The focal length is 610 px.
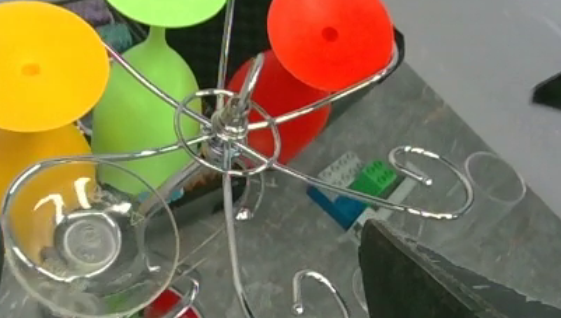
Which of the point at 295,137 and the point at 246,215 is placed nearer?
the point at 295,137

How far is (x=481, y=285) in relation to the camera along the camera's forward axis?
109 mm

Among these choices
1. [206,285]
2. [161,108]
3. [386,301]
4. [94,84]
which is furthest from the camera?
[206,285]

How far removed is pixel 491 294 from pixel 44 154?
0.894 ft

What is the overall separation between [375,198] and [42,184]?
0.51m

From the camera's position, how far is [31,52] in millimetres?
275

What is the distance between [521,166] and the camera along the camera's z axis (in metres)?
0.90

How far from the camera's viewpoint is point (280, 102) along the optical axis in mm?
411

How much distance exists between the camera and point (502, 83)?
2.991 feet

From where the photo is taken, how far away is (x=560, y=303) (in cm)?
76.1

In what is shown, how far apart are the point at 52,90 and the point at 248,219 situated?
42.8 cm

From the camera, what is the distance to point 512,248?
0.79m

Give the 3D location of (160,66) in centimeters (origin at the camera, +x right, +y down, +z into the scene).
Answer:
(-7.9, -6.0, 38.5)

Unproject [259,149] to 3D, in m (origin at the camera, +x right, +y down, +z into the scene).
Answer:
(-0.018, -0.007, 0.458)

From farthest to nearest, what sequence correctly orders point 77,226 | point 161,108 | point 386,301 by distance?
point 161,108 > point 77,226 > point 386,301

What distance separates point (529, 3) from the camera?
850mm

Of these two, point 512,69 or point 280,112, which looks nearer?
point 280,112

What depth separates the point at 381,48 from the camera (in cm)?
35.8

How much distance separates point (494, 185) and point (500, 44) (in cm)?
20.2

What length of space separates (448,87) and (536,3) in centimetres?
17.4

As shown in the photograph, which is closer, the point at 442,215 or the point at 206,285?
the point at 206,285

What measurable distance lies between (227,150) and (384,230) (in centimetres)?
17.1

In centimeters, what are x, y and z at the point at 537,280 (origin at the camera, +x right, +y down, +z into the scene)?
(30.4, 14.6, 77.3)
